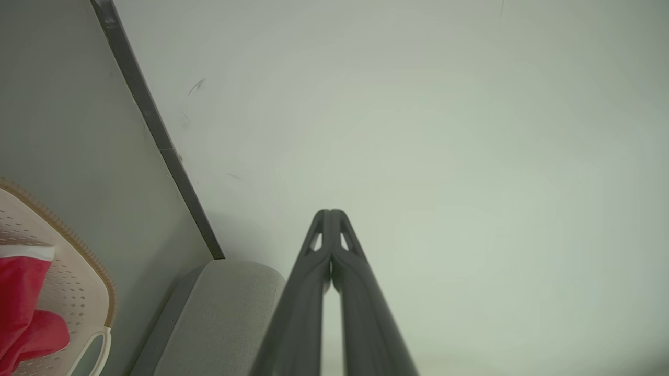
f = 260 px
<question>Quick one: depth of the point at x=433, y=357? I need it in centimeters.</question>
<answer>143.6 cm</answer>
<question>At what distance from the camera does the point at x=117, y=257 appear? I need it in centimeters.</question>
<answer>60.5 cm</answer>
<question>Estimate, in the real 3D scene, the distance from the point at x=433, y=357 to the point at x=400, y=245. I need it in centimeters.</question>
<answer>94.0 cm</answer>
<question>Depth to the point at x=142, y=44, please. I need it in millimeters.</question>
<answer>597 mm</answer>
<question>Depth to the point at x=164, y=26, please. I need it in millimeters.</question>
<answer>579 mm</answer>
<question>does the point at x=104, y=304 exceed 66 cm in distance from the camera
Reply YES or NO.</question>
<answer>NO</answer>
